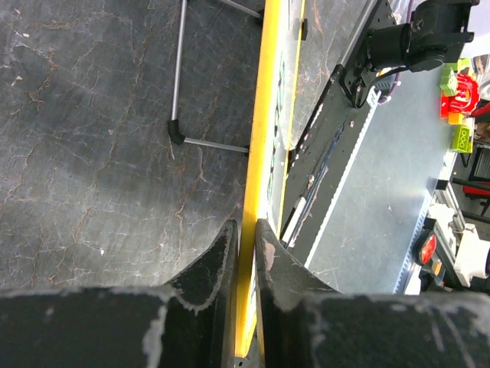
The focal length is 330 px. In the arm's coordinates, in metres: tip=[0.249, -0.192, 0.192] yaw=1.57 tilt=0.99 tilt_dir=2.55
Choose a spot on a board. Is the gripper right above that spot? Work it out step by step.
Board: at (270, 138)
Going straight down, the gripper lands at: (110, 188)
Offset right in the image ≈ 0.008 m
Offset up in the image ≈ 0.039 m
Image right, in the arm's axes = (cos(yaw), sin(yaw)) = (cos(1.57), sin(1.57)) = (0.001, 1.000)
Image up, in the arm's axes = (-sin(yaw), cos(yaw)) = (-1.000, 0.001)
Move = offset right · image right + offset up · image up = 0.008 · (0.001, 1.000) + 0.039 · (-1.000, 0.001) = (-0.039, 0.008) m
Target = tip + move = (0.249, -0.192) + (-0.039, 0.008) = (0.210, -0.184) m
Distance to move = √((-0.039)² + 0.008²) = 0.040 m
Lined up (within 0.02 m)? 0.040 ≥ 0.02, so no
